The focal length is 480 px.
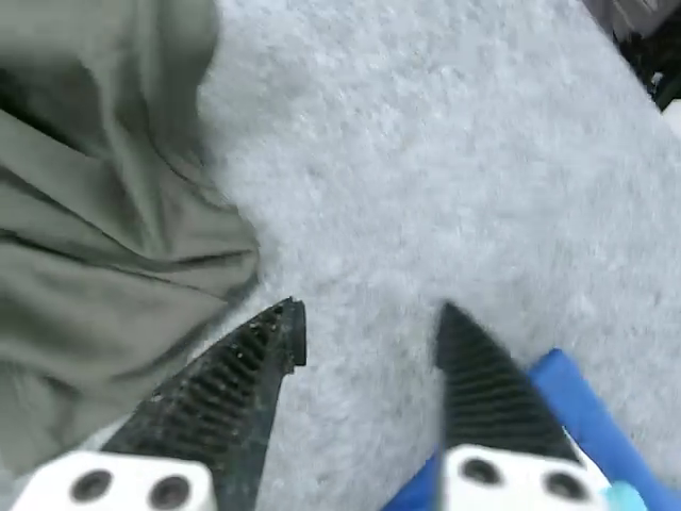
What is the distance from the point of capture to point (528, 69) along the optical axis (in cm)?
24.4

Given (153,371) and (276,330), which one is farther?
(153,371)

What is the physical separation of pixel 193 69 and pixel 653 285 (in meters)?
0.251

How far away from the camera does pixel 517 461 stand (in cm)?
7.6

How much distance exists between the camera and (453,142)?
0.233 metres

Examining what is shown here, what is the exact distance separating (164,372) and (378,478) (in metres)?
0.106

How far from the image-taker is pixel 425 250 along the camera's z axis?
22.8 centimetres

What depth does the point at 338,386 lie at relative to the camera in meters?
0.215

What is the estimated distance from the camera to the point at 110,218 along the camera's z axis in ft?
0.634

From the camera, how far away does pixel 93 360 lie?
191mm

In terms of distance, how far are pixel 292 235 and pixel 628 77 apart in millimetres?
200

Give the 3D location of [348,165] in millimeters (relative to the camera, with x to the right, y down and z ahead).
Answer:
(6, -38, 220)

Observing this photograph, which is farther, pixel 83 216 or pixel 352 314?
pixel 352 314

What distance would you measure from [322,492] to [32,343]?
13.4 cm

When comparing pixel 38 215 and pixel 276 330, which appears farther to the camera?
pixel 38 215

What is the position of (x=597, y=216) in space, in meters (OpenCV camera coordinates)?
(0.135, -0.017, 0.250)

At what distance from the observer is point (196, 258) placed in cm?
20.2

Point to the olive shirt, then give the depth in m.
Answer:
(96, 213), 0.192 m
